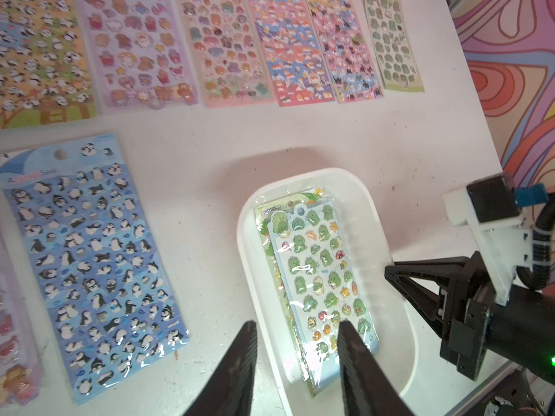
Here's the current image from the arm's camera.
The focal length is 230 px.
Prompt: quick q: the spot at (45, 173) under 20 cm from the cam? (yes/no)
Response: no

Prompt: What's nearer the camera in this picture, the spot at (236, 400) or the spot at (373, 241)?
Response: spot at (236, 400)

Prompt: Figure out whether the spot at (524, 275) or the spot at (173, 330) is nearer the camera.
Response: spot at (524, 275)

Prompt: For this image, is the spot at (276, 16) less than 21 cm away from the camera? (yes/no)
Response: no

